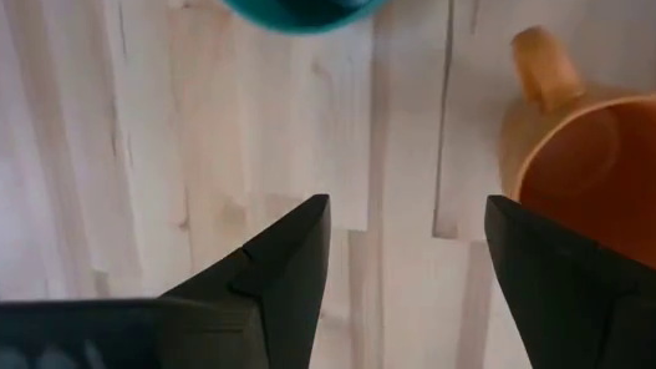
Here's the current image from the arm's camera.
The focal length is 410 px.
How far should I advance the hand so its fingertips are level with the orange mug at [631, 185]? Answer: ~3.7 inches.
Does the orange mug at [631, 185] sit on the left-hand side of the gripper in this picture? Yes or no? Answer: No.
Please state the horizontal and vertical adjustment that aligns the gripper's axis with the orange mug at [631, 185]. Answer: Right 4.8 inches and down 1.5 inches.
